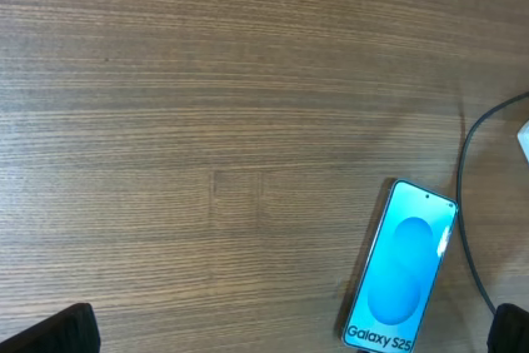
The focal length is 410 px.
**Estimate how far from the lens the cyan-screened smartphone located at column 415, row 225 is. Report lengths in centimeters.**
35.1 cm

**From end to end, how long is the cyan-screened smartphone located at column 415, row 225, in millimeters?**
145 mm

